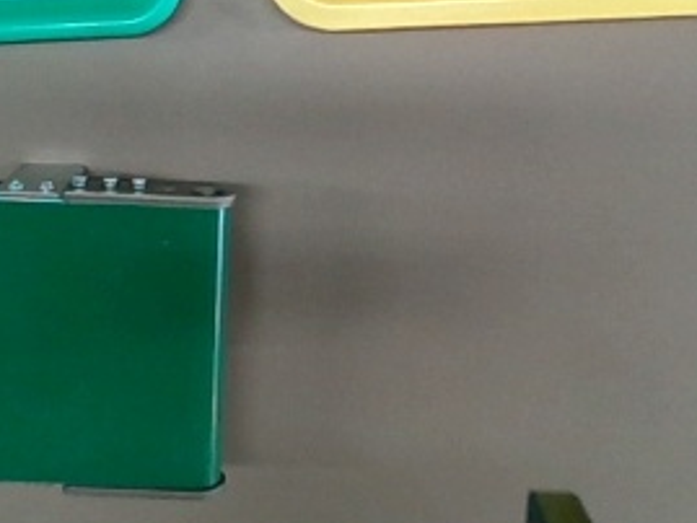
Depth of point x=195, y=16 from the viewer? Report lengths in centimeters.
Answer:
51.8 centimeters
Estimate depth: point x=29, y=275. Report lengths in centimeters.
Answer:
48.7 centimeters
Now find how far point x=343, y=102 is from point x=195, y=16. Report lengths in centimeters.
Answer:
9.1 centimeters
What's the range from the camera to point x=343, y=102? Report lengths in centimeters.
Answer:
53.6 centimeters
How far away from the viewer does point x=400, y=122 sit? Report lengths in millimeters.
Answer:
541 millimeters
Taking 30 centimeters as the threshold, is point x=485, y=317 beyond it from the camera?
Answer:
yes
